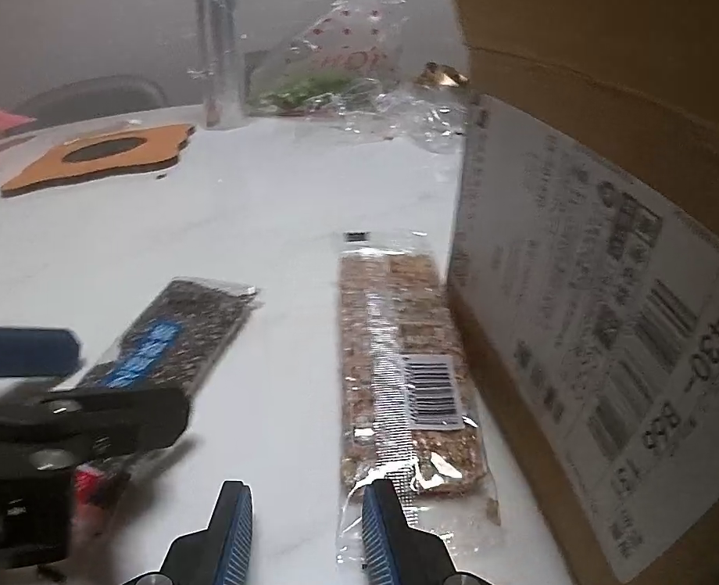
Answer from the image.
- distance camera the spot at pixel [256, 58]
A rough figure will do.
- 1.02 m
- Would you say the cardboard box located at [652, 195] lies more than 0.1 m from where the camera is? Yes or no?
- No
- Judging by depth only, is the spot at pixel [546, 277] nearer to the viewer than the light snack bar located at [402, 375]? Yes or no?
- Yes
- Estimate how far from the lens the spot at pixel [152, 415] is. A rough figure will do.
- 0.12 m
- How far is the spot at pixel [222, 159] from me, looking through this camera? A rough figure will do.
- 0.42 m
- Need depth of the spot at pixel [601, 318] from the camera. A rough figure will do.
- 0.10 m
- How far into the scene is the spot at pixel [303, 565], counting from the camera? A rough figure will do.
- 0.11 m
